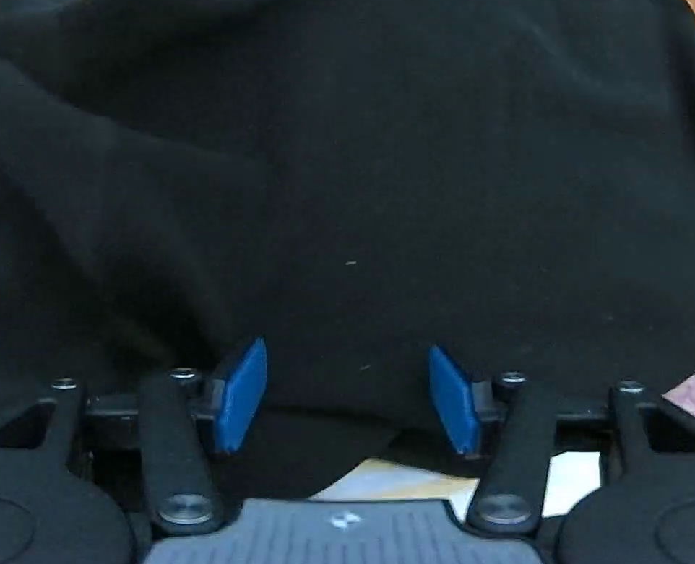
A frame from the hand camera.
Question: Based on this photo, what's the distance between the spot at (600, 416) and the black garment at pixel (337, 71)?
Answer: 13.8 centimeters

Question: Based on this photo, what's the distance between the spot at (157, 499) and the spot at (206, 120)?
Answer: 13.1 centimeters

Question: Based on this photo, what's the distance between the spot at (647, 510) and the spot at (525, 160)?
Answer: 15.4 centimeters

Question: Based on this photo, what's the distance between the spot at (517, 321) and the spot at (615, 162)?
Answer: 8.2 centimeters

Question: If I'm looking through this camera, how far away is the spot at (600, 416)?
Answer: 9.7 centimeters

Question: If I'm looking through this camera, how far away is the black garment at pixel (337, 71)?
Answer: 17.7 centimeters

